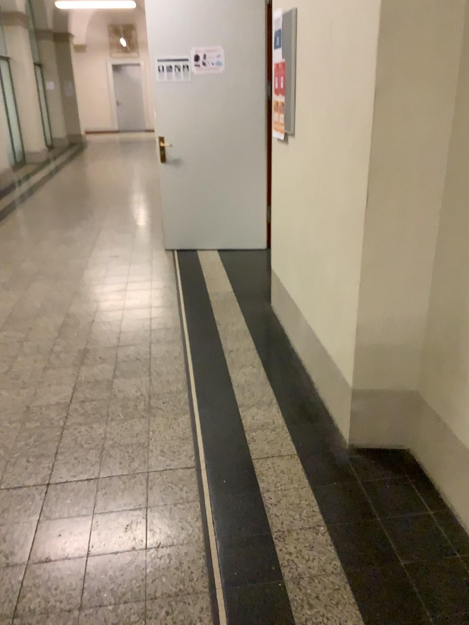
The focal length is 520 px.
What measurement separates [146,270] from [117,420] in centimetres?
223

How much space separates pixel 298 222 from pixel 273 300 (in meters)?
0.94

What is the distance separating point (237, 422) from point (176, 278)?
7.05ft

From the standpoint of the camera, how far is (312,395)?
8.91 ft

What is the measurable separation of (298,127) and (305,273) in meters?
0.76

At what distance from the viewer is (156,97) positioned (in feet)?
15.4

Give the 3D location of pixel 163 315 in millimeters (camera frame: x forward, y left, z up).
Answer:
(3723, 497, -66)

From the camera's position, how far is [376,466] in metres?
2.19

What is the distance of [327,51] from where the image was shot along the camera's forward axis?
2201 millimetres

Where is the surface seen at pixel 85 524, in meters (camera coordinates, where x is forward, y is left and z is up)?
(1.93, 0.55, -0.81)

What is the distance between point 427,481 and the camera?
6.86 ft

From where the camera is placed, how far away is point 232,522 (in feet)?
6.29

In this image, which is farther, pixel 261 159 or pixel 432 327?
pixel 261 159

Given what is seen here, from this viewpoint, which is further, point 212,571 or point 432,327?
point 432,327

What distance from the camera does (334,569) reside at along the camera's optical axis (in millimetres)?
1729

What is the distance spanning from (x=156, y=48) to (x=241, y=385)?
3.31m

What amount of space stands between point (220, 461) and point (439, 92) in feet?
5.41

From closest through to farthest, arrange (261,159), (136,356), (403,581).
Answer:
(403,581) → (136,356) → (261,159)

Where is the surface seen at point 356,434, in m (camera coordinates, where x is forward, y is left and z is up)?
(2.30, -0.54, -0.57)

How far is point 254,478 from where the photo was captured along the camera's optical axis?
2.14 meters

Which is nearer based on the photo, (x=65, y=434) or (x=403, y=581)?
(x=403, y=581)

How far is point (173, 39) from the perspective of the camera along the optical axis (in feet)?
14.9

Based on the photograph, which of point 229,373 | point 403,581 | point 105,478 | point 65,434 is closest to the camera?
point 403,581
